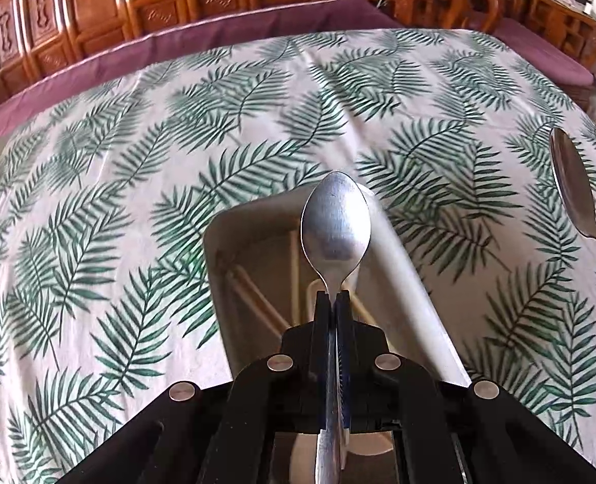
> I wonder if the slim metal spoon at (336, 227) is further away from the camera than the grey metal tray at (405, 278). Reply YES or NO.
NO.
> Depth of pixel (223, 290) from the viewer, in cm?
Its depth is about 22 cm.
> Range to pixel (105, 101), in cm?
Looks like 41 cm.
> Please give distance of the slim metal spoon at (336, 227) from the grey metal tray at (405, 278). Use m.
Estimated: 0.08 m.
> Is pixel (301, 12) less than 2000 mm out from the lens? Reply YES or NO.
YES.
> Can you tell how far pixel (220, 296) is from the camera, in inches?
Around 8 in.
